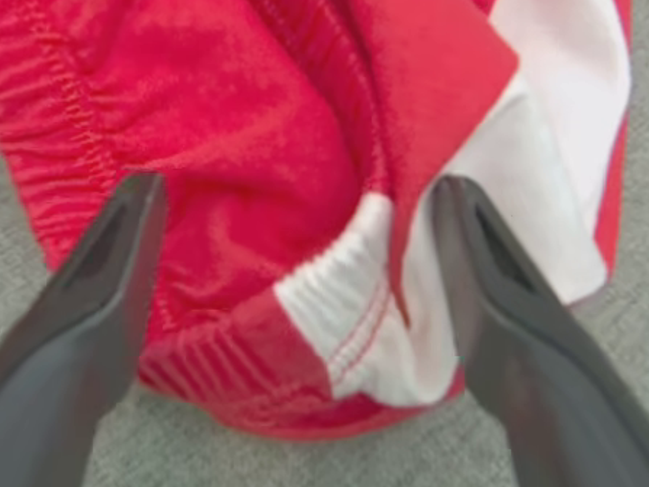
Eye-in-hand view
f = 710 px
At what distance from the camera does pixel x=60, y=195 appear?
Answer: 12.1 cm
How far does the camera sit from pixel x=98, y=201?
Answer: 12.2 cm
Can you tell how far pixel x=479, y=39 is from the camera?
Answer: 11.0 cm
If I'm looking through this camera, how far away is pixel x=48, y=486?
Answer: 7.2 cm
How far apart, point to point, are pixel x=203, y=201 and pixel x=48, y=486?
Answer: 6.0 cm
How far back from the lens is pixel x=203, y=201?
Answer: 12.3 cm
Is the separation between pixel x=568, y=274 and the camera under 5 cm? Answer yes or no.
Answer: no
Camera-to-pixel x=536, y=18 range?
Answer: 13.0 cm
